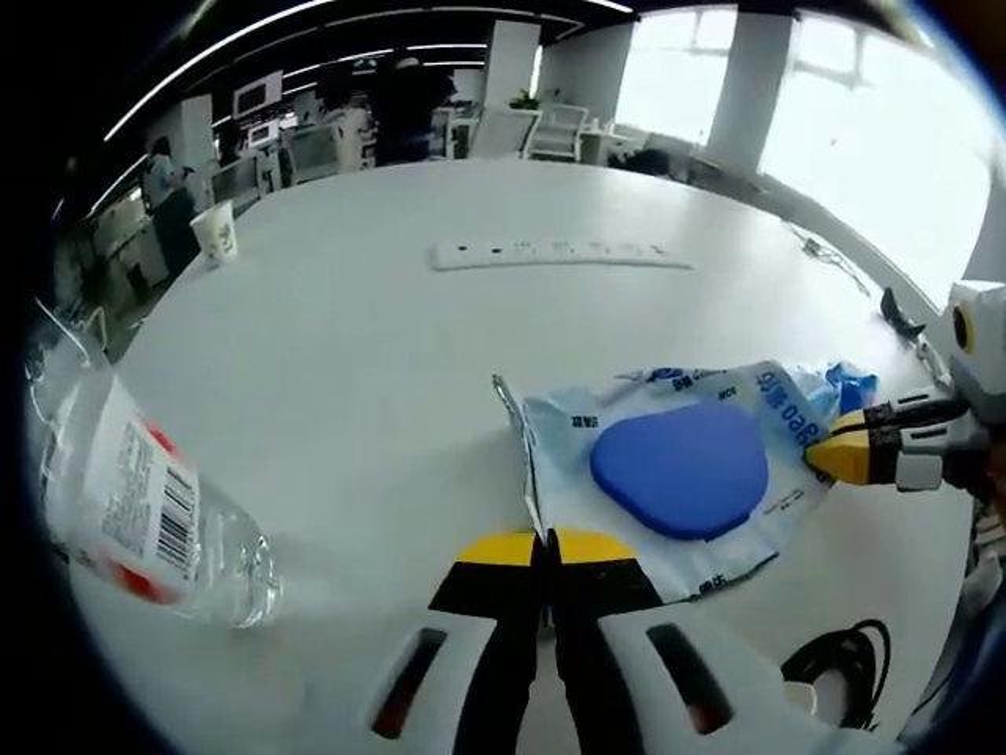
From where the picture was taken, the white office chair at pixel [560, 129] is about 91 inches away.
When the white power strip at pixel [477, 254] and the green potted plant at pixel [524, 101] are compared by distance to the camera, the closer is the white power strip.
